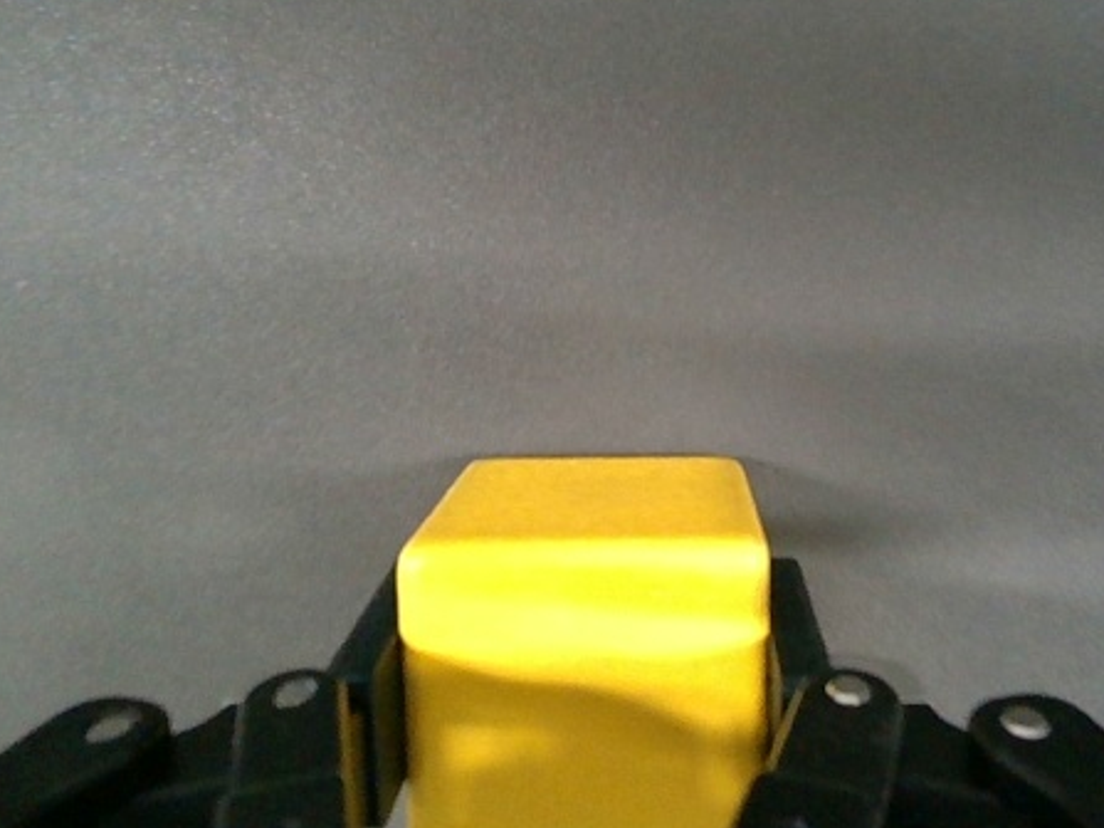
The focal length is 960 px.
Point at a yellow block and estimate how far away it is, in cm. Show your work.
Pixel: (579, 599)
Opposite edges: (406, 664), (764, 664)
Size in pixels = 764 − 406 = 358 px
Physical size ≈ 4.7 cm
Distance from the camera = focal length × physical size / size in pixels = 960 × 4.7 / 358 = 12.6 cm
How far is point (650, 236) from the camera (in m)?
0.170
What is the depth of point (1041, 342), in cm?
17.1
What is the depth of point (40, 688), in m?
0.176
